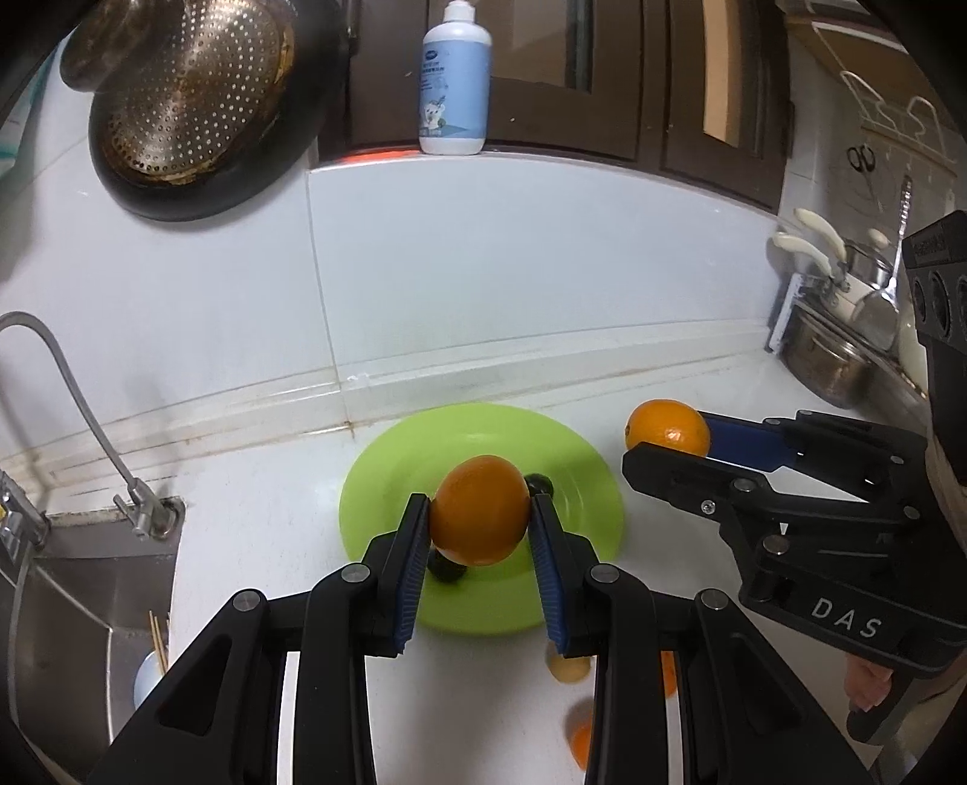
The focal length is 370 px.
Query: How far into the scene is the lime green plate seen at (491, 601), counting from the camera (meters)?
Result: I'd estimate 0.218 m.
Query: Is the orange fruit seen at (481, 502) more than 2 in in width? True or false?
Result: false
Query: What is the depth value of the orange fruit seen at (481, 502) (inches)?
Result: About 4.2 in from the camera.
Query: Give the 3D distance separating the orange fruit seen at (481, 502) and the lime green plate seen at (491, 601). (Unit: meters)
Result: approx 0.147 m
